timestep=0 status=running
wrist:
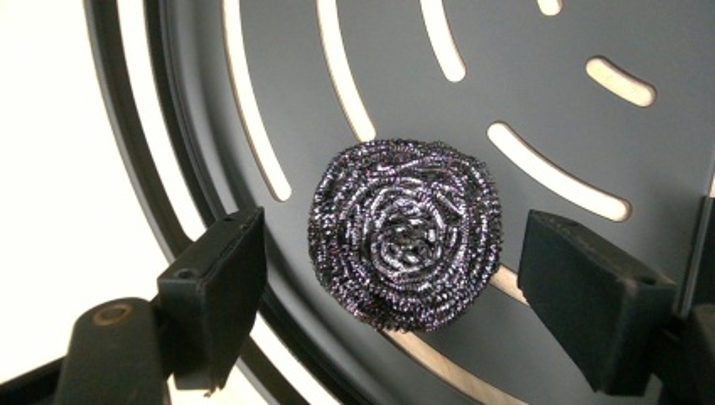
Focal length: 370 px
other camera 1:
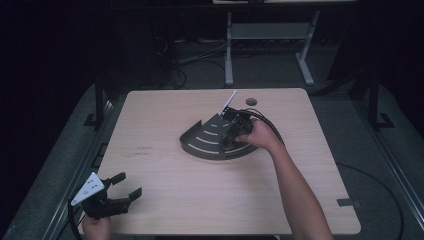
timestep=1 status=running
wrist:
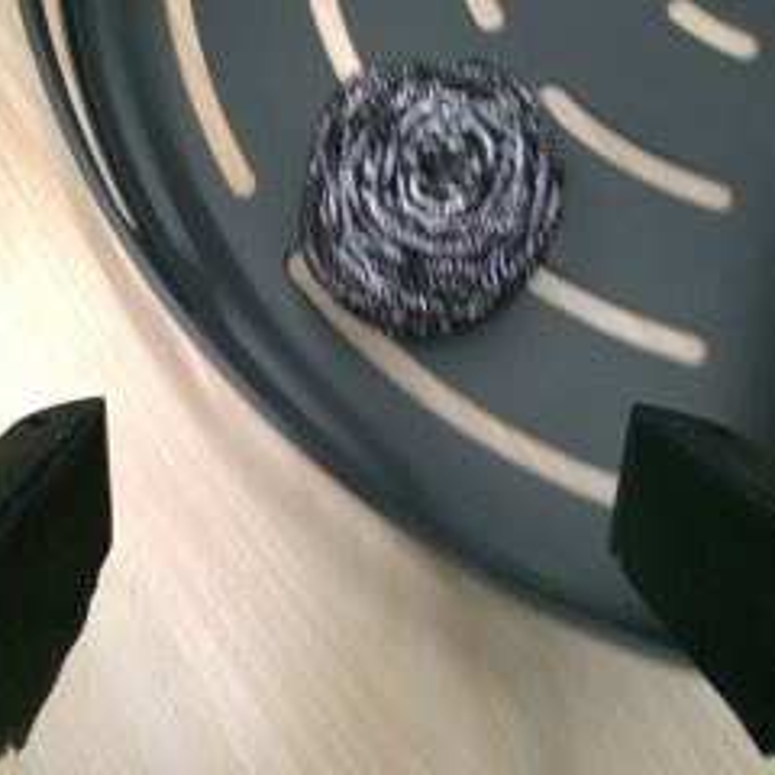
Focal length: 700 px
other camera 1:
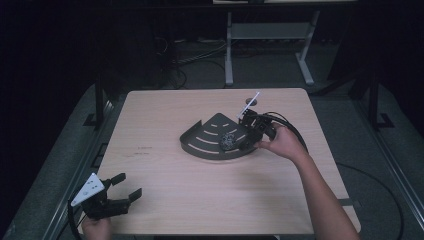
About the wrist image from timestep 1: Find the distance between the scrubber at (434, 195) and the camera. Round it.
~15 centimetres
